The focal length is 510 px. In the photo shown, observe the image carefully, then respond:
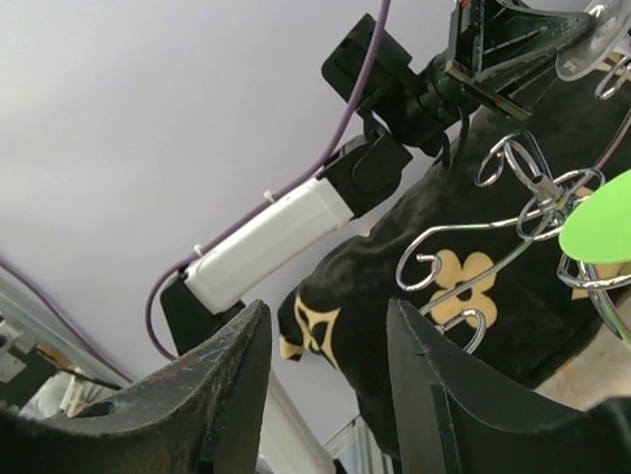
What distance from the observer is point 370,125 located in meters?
0.470

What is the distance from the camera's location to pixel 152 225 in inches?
34.02

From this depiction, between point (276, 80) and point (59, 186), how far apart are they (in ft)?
1.296

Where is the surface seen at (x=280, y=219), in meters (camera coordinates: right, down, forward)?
(-0.033, -0.017, 0.493)

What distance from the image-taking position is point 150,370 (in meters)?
0.950

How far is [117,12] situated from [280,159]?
31.9 cm

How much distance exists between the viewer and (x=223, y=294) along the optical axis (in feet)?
1.715

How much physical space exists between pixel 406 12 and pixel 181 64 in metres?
0.348

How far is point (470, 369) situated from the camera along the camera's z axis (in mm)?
92

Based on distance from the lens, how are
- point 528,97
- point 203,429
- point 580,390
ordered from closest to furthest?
point 203,429 < point 528,97 < point 580,390

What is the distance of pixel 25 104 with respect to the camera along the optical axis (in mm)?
810

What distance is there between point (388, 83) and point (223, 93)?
1.354ft

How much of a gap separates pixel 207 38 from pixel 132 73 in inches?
5.07

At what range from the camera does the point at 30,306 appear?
0.897m

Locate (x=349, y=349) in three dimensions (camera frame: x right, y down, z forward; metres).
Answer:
(0.049, 0.161, 0.727)

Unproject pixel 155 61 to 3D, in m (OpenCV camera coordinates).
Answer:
(-0.242, -0.265, 0.784)

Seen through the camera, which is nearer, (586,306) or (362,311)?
(586,306)

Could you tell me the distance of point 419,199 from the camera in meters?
0.714

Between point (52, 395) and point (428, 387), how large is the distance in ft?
3.503

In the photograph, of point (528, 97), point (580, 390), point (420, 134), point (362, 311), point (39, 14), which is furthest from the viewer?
point (39, 14)

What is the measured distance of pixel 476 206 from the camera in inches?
25.12

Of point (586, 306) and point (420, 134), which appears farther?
point (586, 306)

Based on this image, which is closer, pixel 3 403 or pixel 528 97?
pixel 528 97
